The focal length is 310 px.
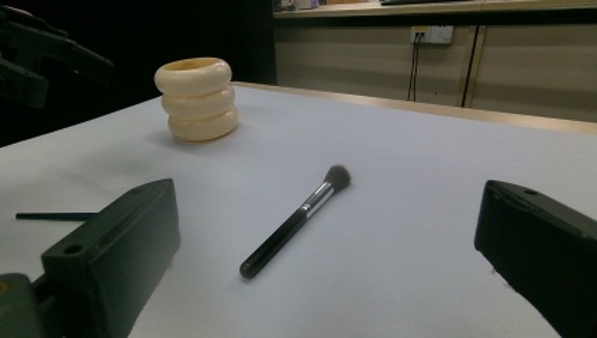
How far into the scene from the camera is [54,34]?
29.0 centimetres

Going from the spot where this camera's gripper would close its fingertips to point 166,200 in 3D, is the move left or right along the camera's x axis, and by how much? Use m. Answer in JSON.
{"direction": "left", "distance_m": 0.043}

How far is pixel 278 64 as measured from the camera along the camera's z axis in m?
1.856

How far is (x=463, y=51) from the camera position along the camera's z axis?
1.340m

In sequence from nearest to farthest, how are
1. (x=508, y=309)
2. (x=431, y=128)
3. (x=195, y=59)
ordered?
(x=508, y=309), (x=431, y=128), (x=195, y=59)

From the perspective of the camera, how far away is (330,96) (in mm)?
633

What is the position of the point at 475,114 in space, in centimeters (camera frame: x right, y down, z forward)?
(28.6, -8.7, 49.2)

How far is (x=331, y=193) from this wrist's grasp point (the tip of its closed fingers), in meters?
0.184

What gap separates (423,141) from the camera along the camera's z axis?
382mm

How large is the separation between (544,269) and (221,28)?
1.383m

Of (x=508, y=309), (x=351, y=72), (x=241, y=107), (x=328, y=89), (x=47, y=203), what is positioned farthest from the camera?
(x=328, y=89)

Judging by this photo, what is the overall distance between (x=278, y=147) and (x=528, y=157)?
28.5 centimetres

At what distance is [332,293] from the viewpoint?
203 millimetres

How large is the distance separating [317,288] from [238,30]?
4.448ft

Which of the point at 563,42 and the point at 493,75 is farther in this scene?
the point at 493,75

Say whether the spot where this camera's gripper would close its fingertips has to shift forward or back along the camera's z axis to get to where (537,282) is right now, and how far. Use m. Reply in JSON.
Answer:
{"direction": "back", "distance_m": 0.041}

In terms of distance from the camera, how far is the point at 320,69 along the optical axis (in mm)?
1730

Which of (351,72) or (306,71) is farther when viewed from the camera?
(306,71)

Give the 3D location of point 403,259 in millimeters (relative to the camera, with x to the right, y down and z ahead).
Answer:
(77, 67, 223)

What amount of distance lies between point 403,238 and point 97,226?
22.2 cm

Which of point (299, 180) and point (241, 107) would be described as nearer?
point (299, 180)

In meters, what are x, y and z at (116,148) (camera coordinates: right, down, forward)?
(-0.259, -0.028, 0.434)

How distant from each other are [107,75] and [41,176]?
180 mm

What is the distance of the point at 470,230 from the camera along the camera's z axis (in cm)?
24.2

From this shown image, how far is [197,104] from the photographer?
0.399 metres

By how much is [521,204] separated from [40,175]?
489mm

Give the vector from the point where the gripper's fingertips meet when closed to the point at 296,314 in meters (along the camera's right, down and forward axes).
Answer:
(-0.010, 0.086, 0.080)
